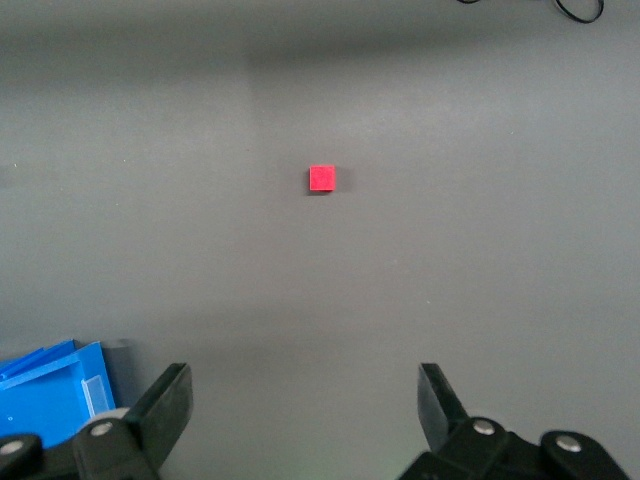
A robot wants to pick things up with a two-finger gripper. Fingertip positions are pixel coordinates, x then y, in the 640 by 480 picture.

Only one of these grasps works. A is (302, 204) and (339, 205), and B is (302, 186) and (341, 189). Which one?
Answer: B

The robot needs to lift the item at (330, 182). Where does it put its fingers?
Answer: [[304, 177], [339, 177]]

